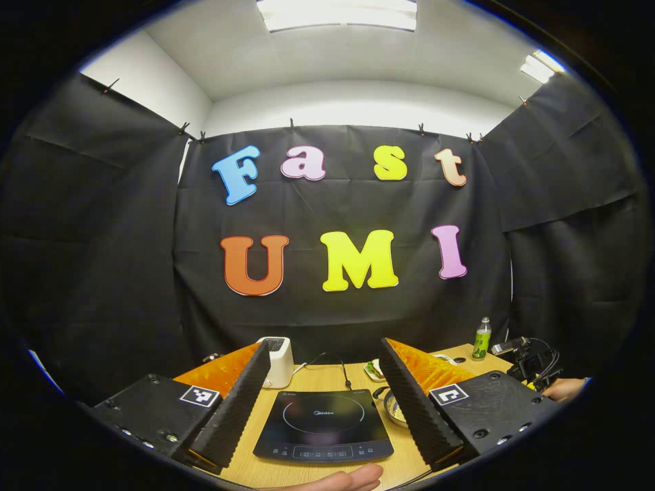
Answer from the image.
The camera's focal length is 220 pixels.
**Question:** The surface at [493, 179]: how much farther than the surface at [504, 311] (metres)? Answer in JSON.
**Answer:** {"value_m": 0.261}

**Question:** I'd like the distance from the camera to the surface at [428, 111]. I need it in metres. Answer in JSON.
**Answer:** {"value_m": 1.416}

**Question:** Between the surface at [374, 313] and the surface at [321, 172], which is nearer the lens? Answer in JSON.
**Answer:** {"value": "surface at [374, 313]"}

**Question:** How far away does the surface at [253, 243] sit from the point where this was shot (metres)? Answer in JSON.
**Answer:** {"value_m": 0.964}

